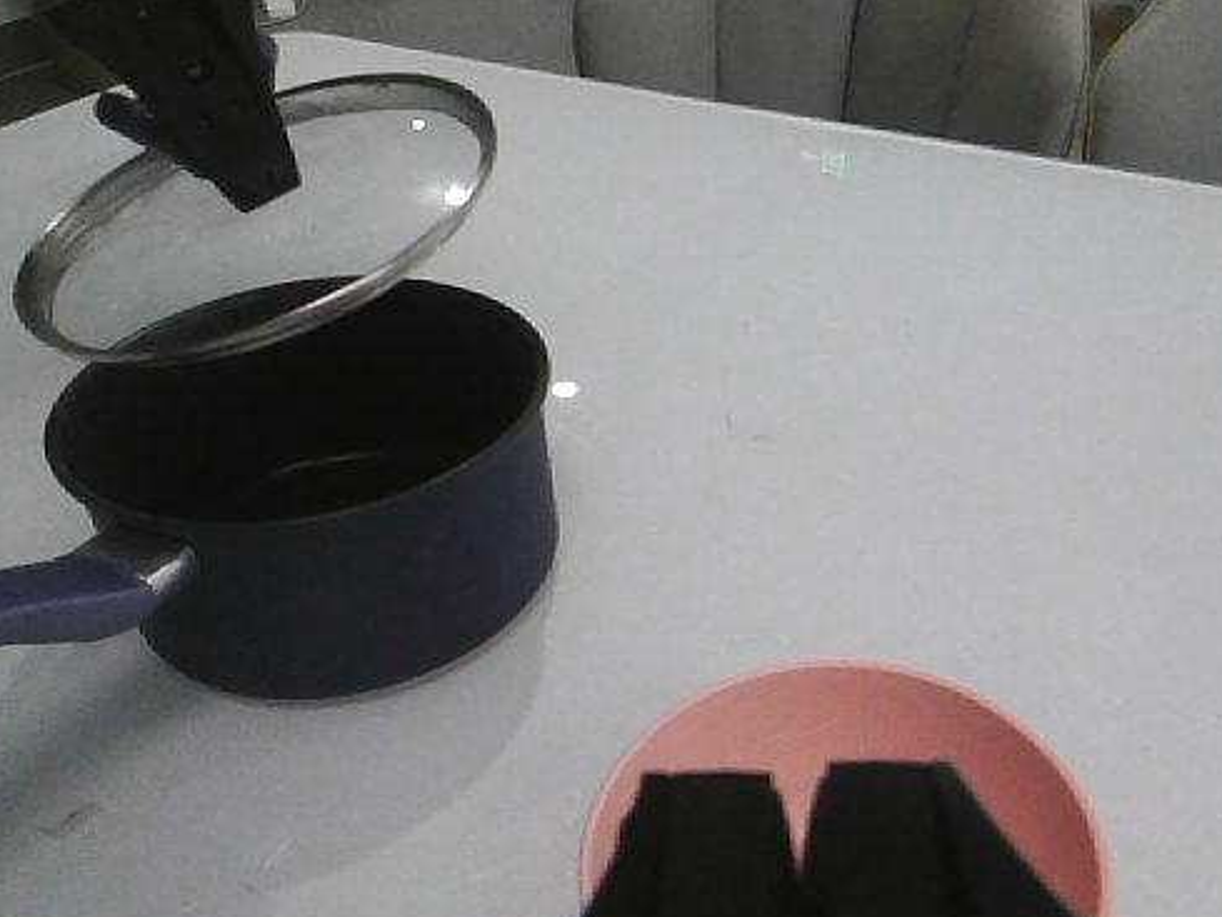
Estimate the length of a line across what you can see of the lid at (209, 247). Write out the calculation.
Actual span ≈ 16.7 cm
Edge pixels: (29, 326), (492, 126)
Span in pixels = √((492 - 29)² + (326 - 126)²) = 504 px
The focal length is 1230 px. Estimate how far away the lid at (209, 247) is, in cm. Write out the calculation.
Distance = focal length · actual span / span in pixels = 1230 · 16.7 / 504 = 40.8 cm
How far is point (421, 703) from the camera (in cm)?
43.5
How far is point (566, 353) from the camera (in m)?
0.641
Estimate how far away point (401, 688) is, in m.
0.442
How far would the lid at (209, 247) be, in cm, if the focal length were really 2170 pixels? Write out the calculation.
Distance = focal length · actual span / span in pixels = 2170 · 16.7 / 504 = 71.9 cm
